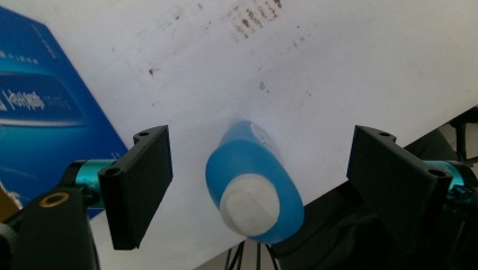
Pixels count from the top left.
[INFO] the white cap vs the blue box closest: the white cap
[INFO] the white cap - width: 3.1 centimetres
[INFO] the bottle z-depth: 12.9 centimetres
